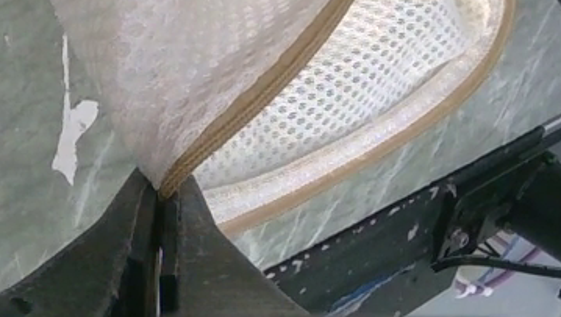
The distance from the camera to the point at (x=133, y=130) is 133 millimetres.
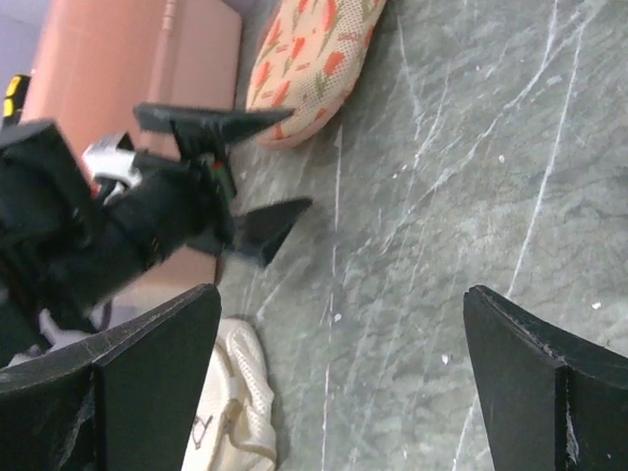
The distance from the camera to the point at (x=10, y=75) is 755 millimetres.
